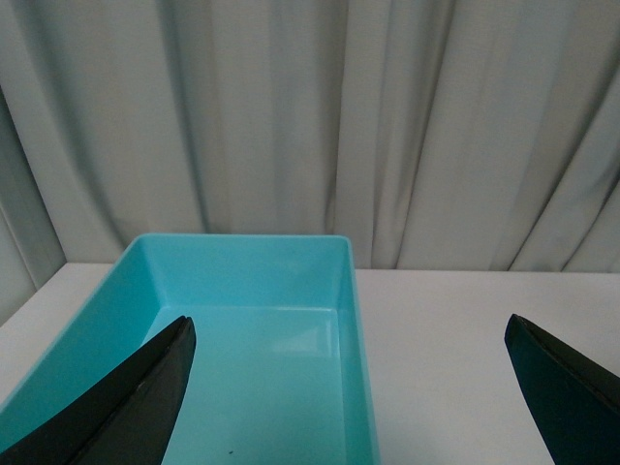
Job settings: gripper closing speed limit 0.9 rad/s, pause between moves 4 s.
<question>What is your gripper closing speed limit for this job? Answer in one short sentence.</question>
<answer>My gripper closing speed limit is 0.9 rad/s.</answer>
<question>Which is the closer of the two, the teal bin near (360, 368) or the spot at (543, 130)? Tell me briefly.</question>
<answer>The teal bin near (360, 368), it seems.</answer>
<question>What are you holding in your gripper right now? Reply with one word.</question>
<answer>Nothing</answer>
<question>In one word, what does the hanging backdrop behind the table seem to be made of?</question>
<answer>Fabric</answer>
<question>Find the depth of the grey-white curtain near (310, 127). Tell me briefly.</question>
<answer>43.4 centimeters from the camera.</answer>
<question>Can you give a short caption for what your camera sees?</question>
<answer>Empty teal bin on a white table</answer>
